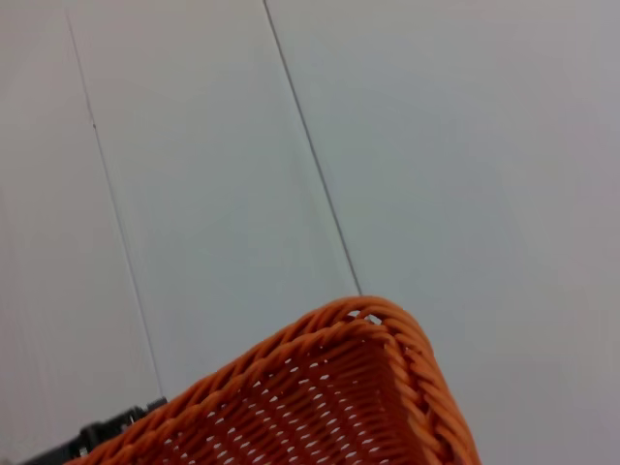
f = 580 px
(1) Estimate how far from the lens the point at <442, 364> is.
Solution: Roughly 21.0 inches.
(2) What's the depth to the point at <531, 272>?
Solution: Roughly 19.1 inches.
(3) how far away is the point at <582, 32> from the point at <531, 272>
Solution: Roughly 7.5 inches.
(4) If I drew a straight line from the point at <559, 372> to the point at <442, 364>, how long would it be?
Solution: Roughly 4.0 inches.
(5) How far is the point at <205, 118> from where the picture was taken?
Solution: Roughly 29.3 inches.
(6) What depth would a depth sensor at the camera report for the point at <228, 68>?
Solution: Roughly 28.2 inches.
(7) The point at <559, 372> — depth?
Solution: Roughly 18.4 inches.
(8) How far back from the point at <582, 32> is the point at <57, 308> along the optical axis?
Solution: Roughly 21.2 inches.
